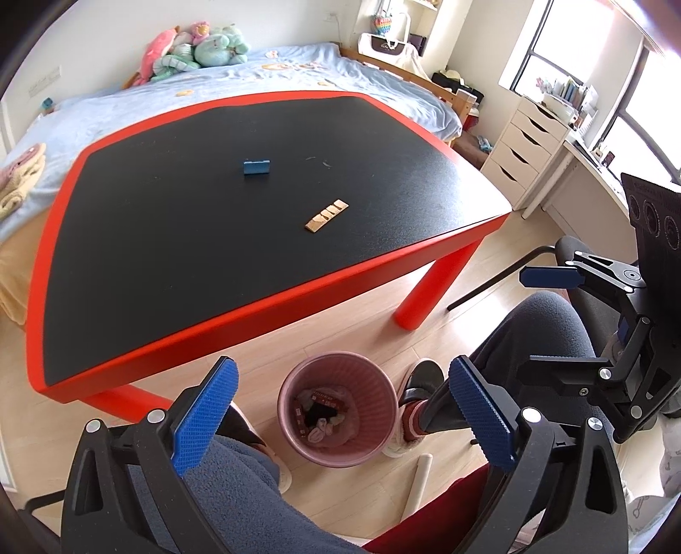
Question: What's the distance to the spot at <280, 294> from the camera position?
Answer: Approx. 20.6 cm.

Question: If I'm looking through this camera, how far away is the bed seen at <298, 73>?
Answer: Approx. 84.8 cm.

Question: Which one is closer up, the small blue box seen at <256, 166> or the pink bin seen at <375, 399>?
Answer: The small blue box.

Question: What's the camera's distance to the tan ridged strip seen at <327, 216>?
Answer: Approx. 25.8 cm.

Question: From this vantage point, how far off is the spot at <166, 183>?
Answer: Approx. 25.2 cm.

Question: What's the z-distance of the spot at <476, 118> from the camera?
Answer: Approx. 168.3 cm.

Question: Is the spot at <393, 220> at a shallower depth than the spot at <330, 66>? Reply YES or NO.
Answer: YES.

